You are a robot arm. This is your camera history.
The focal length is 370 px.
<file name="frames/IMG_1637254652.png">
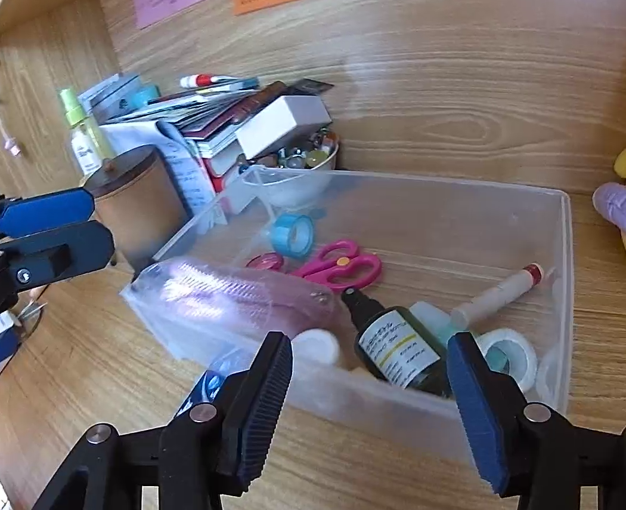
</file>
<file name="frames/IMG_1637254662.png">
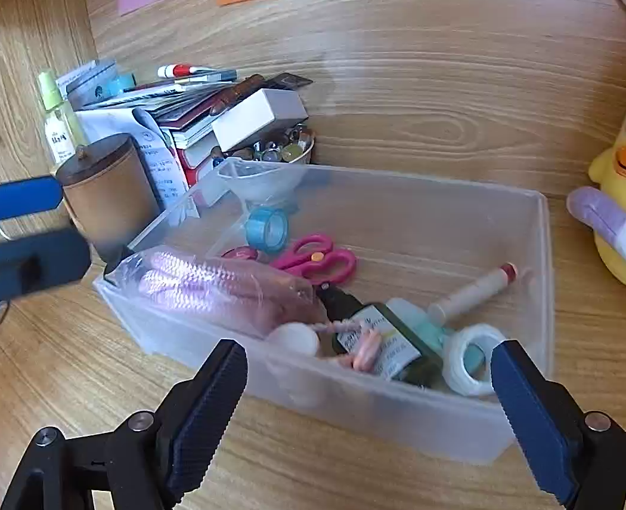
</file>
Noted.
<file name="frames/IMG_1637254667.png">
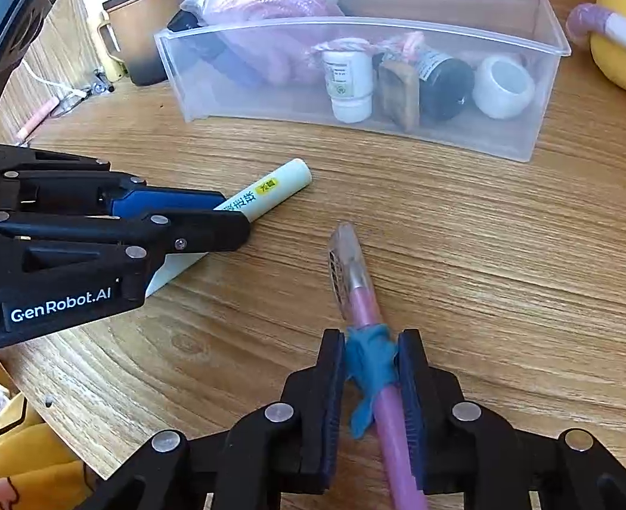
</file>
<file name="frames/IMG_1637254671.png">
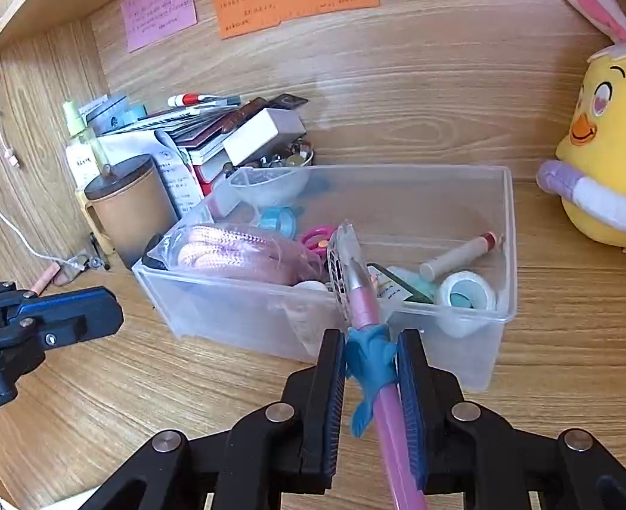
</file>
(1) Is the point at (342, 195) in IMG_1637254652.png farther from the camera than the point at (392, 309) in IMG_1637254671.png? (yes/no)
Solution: Yes
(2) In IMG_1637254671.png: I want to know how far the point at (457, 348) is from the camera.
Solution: Approximately 17.7 centimeters
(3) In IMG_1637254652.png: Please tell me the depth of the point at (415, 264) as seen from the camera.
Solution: Approximately 28.4 centimeters
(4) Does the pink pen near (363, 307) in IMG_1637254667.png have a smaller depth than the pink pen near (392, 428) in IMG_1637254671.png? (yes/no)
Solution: No
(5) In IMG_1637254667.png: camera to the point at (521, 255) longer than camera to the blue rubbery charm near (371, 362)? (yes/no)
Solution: Yes
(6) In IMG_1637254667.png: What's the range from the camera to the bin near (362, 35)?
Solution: Approximately 16.3 centimeters
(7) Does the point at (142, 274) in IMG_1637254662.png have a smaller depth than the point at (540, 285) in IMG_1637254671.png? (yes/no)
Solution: Yes
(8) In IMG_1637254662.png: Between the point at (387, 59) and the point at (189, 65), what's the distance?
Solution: Approximately 23.8 centimeters
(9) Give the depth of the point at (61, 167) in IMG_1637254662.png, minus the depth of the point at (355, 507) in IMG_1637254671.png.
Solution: 15.1 centimeters
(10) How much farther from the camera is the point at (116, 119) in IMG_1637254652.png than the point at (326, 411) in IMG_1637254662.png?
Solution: 19.3 centimeters
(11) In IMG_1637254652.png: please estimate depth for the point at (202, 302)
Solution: Approximately 17.3 centimeters
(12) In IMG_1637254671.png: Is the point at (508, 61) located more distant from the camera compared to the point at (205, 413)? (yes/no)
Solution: Yes
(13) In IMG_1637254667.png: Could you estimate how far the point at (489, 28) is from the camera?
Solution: Approximately 24.4 centimeters
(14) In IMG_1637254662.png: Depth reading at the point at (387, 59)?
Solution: Approximately 31.1 centimeters
